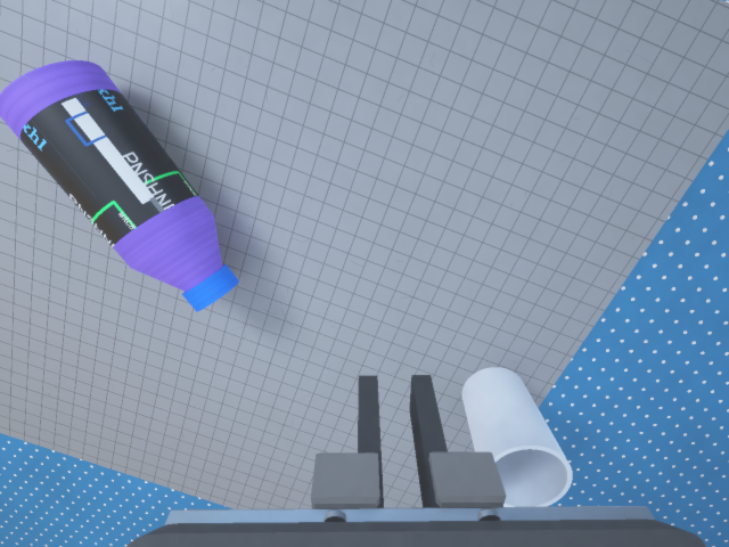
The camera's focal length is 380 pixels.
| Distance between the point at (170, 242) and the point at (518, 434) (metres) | 0.209 |
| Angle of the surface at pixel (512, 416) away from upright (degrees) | 1 |
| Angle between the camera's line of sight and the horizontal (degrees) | 69 |
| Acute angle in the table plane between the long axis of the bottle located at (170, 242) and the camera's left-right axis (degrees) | 58 |
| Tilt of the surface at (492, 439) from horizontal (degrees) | 89 |
